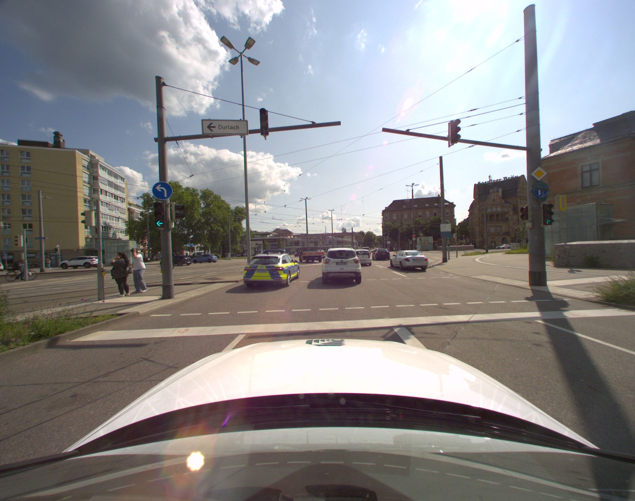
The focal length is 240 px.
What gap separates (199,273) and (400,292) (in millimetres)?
15936

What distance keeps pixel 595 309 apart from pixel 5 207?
76.4m

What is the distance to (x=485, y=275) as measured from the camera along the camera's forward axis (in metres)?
12.7

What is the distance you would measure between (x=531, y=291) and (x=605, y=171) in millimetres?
27685

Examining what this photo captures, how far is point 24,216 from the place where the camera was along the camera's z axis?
1771 inches

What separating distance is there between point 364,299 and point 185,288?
7.88 m

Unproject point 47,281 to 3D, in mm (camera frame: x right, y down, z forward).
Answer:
(-18631, 2184, 16141)

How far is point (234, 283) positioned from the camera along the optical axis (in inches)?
450

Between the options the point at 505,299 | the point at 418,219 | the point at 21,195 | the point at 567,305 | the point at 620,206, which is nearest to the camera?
the point at 567,305

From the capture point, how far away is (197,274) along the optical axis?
17530mm

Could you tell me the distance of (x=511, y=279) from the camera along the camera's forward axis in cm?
1100

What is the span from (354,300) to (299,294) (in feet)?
6.80

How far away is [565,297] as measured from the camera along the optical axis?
728 cm

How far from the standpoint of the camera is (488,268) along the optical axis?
1540 centimetres

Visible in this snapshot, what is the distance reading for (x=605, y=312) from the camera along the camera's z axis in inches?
216

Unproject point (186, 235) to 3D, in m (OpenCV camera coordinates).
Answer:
(-36.39, -3.69, 63.90)

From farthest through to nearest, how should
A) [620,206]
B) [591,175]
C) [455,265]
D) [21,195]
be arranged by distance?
[21,195], [591,175], [620,206], [455,265]

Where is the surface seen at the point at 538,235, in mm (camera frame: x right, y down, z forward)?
(16977, -1081, 18590)

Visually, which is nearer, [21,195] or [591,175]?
[591,175]

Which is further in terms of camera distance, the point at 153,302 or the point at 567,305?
the point at 153,302

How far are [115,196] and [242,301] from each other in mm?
72815

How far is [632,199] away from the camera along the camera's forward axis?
2231 cm

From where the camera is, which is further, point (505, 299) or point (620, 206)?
point (620, 206)
